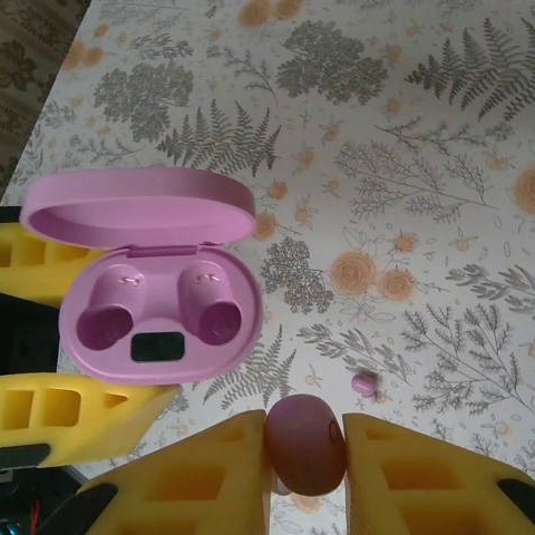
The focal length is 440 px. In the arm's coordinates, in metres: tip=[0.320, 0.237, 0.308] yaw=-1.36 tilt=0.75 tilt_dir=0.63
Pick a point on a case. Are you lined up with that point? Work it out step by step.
Case: at (157, 301)
Going straight down, the gripper lands at: (305, 433)
Error right in the picture ≈ -0.048 m
Error up in the picture ≈ 0.033 m
Picture right, in the arm's axes = (cos(yaw), sin(yaw)) = (cos(-1.36), sin(-1.36)) = (0.209, -0.978)
Picture up, in the arm's axes = (-sin(yaw), cos(yaw)) = (0.978, 0.209)
Move = error right × picture right + error up × picture up = -0.048 × (0.209, -0.978) + 0.033 × (0.978, 0.209) = (0.022, 0.054) m
Target = tip + move = (0.320, 0.237) + (0.022, 0.054) = (0.342, 0.291) m
Length of the move = √(0.022² + 0.054²) = 0.058 m
Lined up (within 0.02 m)? 0.058 ≥ 0.02, so no
